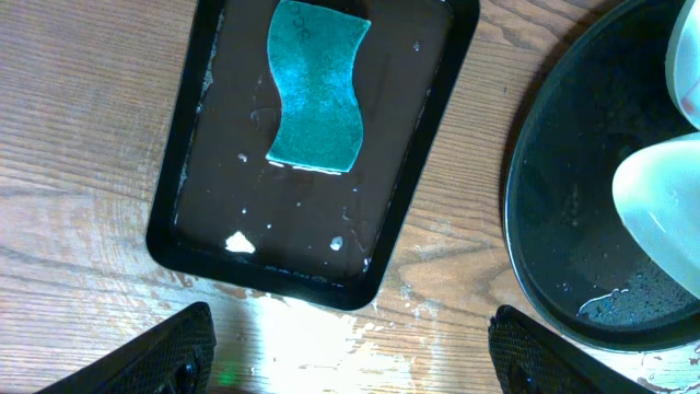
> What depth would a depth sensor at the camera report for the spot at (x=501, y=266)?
35.1 centimeters
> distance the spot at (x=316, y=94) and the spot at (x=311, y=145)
3.9 centimeters
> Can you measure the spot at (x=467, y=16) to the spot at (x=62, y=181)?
34.2 centimeters
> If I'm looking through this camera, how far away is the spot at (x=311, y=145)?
27.7 centimeters
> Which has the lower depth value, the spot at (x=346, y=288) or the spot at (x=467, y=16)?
the spot at (x=467, y=16)
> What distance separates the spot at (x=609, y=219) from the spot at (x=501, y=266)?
11.5 centimeters
